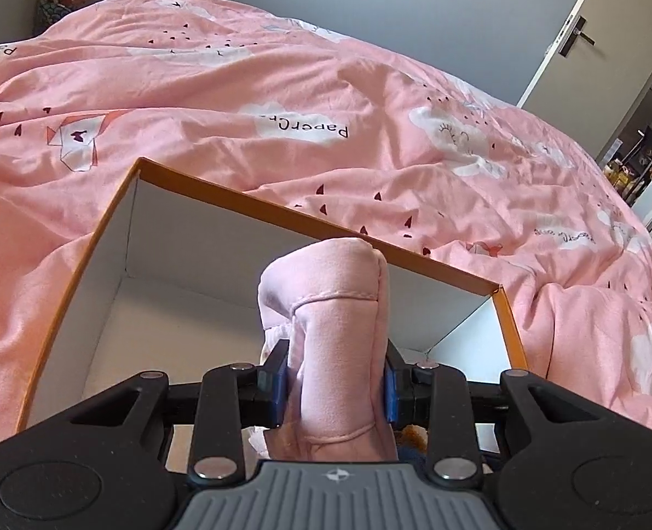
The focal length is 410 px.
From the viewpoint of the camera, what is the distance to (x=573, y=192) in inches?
34.82

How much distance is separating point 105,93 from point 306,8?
1.608 meters

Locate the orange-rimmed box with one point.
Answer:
[78,264]

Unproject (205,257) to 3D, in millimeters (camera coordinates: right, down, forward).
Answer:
(-90, -5, 294)

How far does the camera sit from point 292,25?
0.999 metres

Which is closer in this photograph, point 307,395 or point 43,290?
point 307,395

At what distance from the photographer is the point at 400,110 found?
0.717 meters

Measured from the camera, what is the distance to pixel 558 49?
65.42 inches

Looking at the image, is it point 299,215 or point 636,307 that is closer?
point 299,215

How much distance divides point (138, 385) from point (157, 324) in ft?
0.727

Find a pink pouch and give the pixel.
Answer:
(335,314)

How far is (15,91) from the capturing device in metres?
0.391

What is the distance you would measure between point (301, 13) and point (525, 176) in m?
1.441

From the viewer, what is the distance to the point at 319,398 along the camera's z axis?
113 millimetres

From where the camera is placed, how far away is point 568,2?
60.23 inches

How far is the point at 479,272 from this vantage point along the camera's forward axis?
0.443m

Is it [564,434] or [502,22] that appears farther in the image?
[502,22]

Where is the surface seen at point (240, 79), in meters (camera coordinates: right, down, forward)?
(-0.134, -0.287, 0.578)

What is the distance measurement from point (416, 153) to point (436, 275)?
41.1cm
